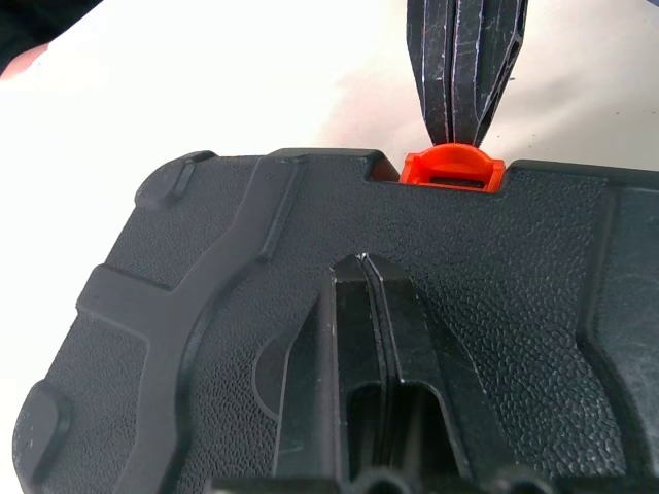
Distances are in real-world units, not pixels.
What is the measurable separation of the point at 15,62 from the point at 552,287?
1.658 feet

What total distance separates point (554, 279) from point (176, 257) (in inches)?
5.02

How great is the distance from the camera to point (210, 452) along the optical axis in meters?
0.117

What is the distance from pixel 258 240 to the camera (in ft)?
0.450

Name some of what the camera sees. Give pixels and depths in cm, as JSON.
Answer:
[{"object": "orange latch", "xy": [452, 168], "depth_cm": 11.4}]

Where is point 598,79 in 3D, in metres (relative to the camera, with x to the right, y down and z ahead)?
(0.106, -0.066, 0.157)

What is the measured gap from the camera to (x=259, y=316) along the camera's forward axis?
0.125 metres

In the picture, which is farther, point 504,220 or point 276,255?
point 276,255

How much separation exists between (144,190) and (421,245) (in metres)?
0.125

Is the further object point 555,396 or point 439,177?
point 439,177

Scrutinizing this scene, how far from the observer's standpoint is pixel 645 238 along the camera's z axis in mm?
94

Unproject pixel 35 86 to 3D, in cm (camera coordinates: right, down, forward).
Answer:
(-25.3, -14.0, 34.7)

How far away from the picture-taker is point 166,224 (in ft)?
0.552

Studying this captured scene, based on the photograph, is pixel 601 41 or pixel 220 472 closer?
pixel 220 472

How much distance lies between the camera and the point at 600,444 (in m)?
0.083

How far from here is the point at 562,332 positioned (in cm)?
9.2

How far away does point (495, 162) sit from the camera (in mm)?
111

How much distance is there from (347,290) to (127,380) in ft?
0.359
